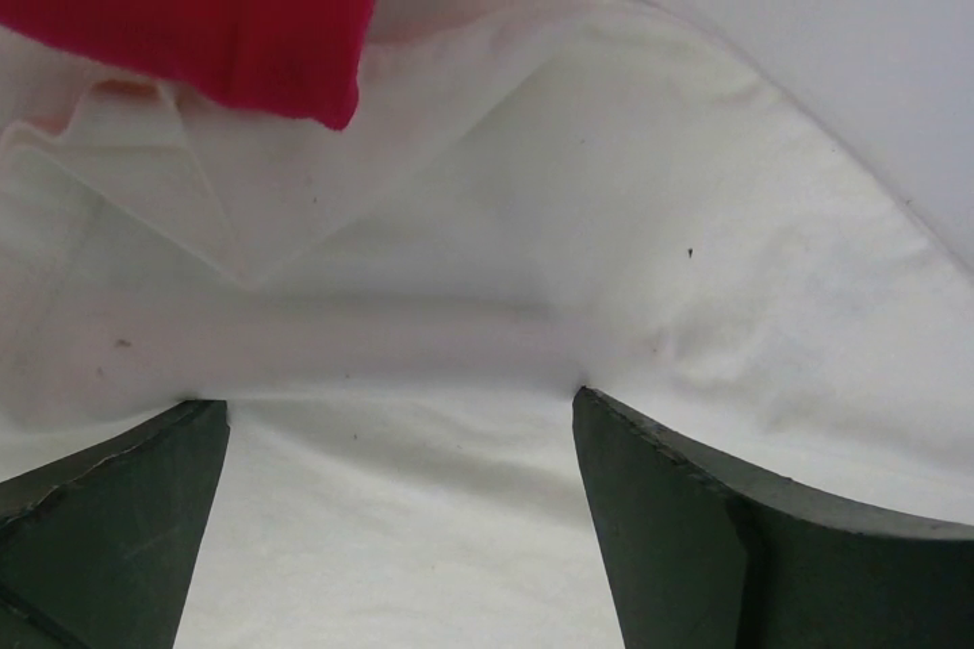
Prompt: Would a small pan to the right move the folded crimson red cloth t-shirt seen at column 219, row 41 closer to the edge of the picture?
Response: yes

Prompt: If this picture were projected onto a screen, which side would the folded crimson red cloth t-shirt seen at column 219, row 41 be on for the audience in front: right or left?
Response: left

